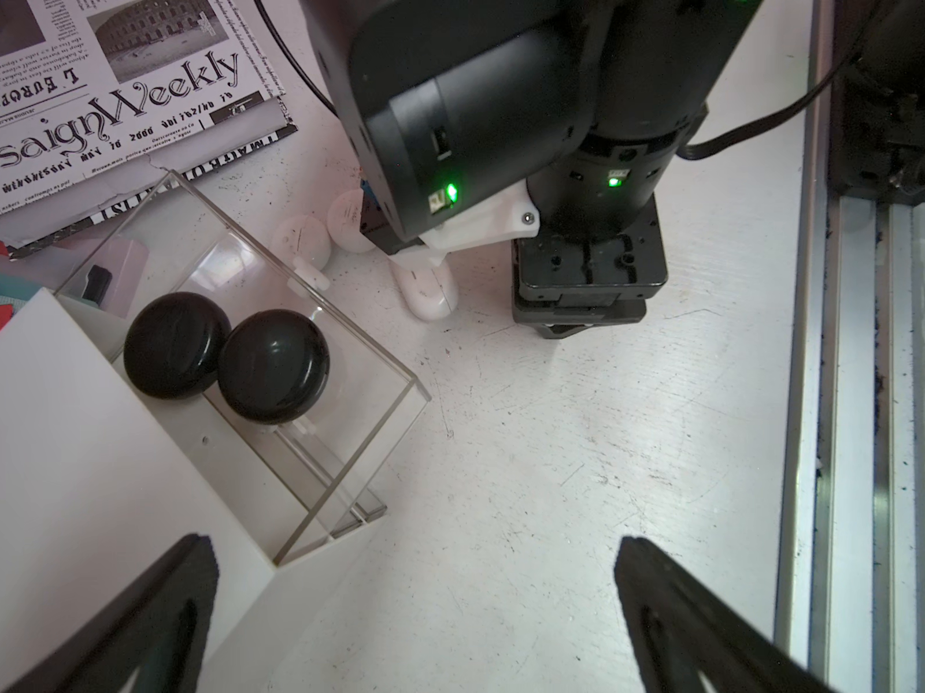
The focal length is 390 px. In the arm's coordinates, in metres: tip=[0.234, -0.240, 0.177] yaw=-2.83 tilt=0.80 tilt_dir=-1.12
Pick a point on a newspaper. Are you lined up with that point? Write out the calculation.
Newspaper: pixel (47, 90)
Going straight down, the gripper lands at: (469, 509)
Offset right in the picture ≈ -0.313 m
Offset up in the picture ≈ 0.289 m
Picture right, in the arm's axes = (cos(yaw), sin(yaw)) = (cos(-2.83), sin(-2.83)) = (-0.952, -0.307)
Picture up, in the arm's axes = (-sin(yaw), cos(yaw)) = (0.307, -0.952)
Move = offset right · picture right + offset up · picture up = -0.313 · (-0.952, -0.307) + 0.289 · (0.307, -0.952) = (0.387, -0.179) m
Target = tip + move = (0.234, -0.240) + (0.387, -0.179) = (0.621, -0.419) m
Distance to move = √(0.387² + (-0.179)²) = 0.426 m
Lined up (within 0.02 m)? 0.426 ≥ 0.02, so no
